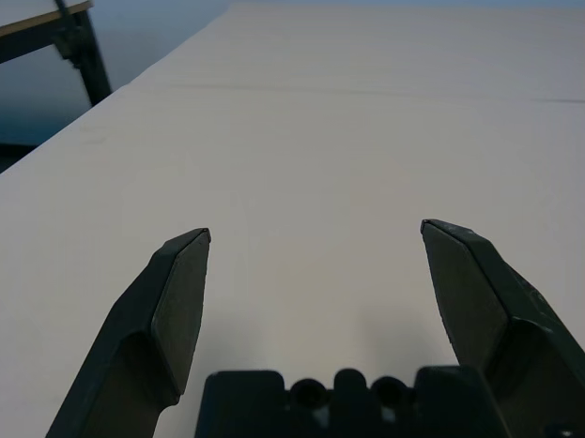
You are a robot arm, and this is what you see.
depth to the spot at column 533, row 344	2.9 inches
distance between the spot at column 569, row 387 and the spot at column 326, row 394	1.7 inches
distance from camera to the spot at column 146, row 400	3.2 inches
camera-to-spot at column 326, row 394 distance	2.5 inches
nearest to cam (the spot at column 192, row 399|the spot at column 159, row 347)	the spot at column 159, row 347
